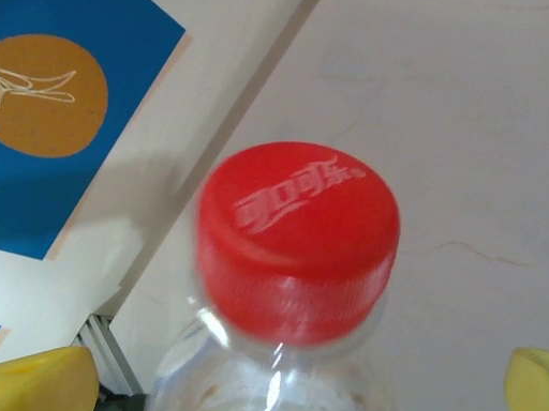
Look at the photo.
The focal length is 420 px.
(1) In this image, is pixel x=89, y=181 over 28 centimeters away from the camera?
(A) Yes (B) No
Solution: (A) Yes
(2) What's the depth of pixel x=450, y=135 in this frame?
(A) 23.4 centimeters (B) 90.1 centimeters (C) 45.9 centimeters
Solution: (C) 45.9 centimeters
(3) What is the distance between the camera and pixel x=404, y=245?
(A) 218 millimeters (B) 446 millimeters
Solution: (B) 446 millimeters
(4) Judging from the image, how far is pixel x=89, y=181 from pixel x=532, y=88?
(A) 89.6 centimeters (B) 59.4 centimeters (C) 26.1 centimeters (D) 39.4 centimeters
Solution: (B) 59.4 centimeters
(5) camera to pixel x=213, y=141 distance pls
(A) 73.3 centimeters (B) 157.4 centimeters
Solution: (A) 73.3 centimeters
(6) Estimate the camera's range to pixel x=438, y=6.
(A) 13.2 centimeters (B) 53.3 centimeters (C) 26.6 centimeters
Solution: (B) 53.3 centimeters
